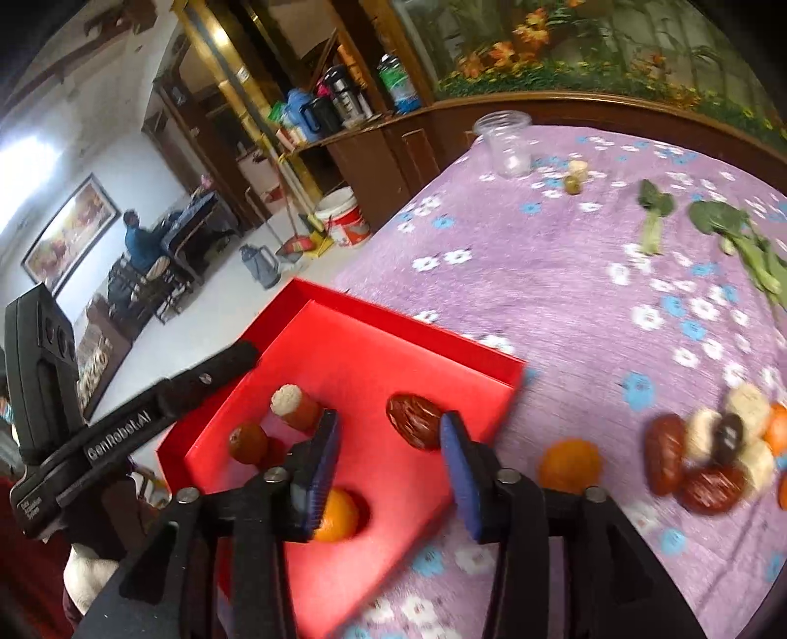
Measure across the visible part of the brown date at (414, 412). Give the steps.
Actual span ≈ 3.0 cm
Opposite edges: (409, 444), (418, 395)
Span in pixels = √((418 - 409)² + (444 - 395)²) = 50 px
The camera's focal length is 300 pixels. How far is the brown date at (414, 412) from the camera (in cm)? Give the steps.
Distance = focal length · actual span / span in pixels = 300 · 3.0 / 50 = 18.0 cm
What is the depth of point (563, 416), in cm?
16.0
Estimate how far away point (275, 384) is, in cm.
25.8
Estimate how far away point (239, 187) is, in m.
2.93
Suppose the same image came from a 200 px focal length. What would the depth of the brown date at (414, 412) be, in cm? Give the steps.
Distance = focal length · actual span / span in pixels = 200 · 3.0 / 50 = 12.0 cm
